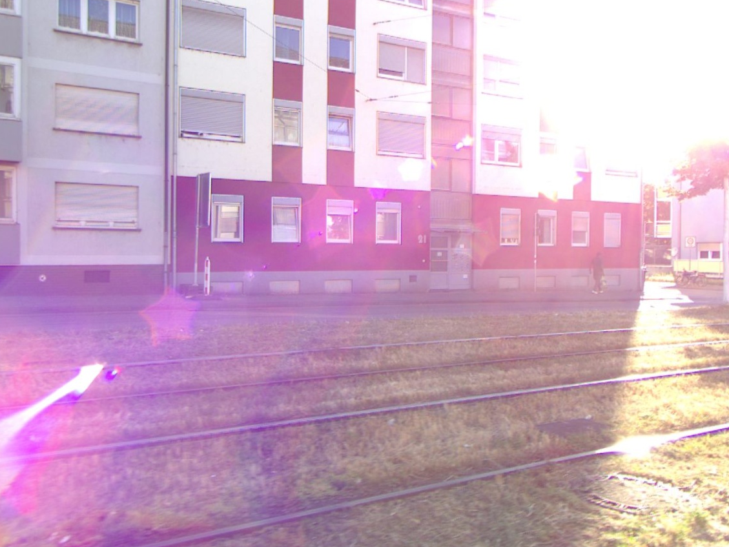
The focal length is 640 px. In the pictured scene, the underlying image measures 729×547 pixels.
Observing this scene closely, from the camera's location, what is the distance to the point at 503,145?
27.5 metres

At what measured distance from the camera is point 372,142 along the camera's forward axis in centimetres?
2359

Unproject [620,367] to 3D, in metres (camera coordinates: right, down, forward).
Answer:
(2.94, 1.04, 7.90)

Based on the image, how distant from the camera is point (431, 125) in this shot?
2816 cm

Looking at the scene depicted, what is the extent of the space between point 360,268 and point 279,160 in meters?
4.93

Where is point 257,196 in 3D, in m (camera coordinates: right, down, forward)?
(-3.61, -2.51, 21.16)

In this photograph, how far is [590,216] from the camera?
3041 cm

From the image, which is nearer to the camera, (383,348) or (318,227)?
(383,348)

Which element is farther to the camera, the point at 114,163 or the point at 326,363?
the point at 114,163

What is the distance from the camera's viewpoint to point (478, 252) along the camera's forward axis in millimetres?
26812

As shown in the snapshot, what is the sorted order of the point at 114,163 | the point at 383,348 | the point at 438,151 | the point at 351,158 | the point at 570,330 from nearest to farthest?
the point at 383,348 → the point at 570,330 → the point at 114,163 → the point at 351,158 → the point at 438,151

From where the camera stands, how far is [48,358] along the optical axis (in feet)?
23.1

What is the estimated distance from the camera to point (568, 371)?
284 inches

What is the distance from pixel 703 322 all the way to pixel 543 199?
16.1 metres

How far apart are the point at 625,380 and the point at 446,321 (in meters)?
4.74

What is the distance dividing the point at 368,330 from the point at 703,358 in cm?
449

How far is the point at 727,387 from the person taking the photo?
702 centimetres

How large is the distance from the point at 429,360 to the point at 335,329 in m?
2.64

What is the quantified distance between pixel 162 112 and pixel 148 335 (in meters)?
12.0

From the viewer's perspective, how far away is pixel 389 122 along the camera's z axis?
78.8 ft

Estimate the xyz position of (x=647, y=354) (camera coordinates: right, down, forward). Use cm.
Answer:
(356, 98, 868)

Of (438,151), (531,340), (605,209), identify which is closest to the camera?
(531,340)

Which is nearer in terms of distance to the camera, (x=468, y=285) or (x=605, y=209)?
(x=468, y=285)
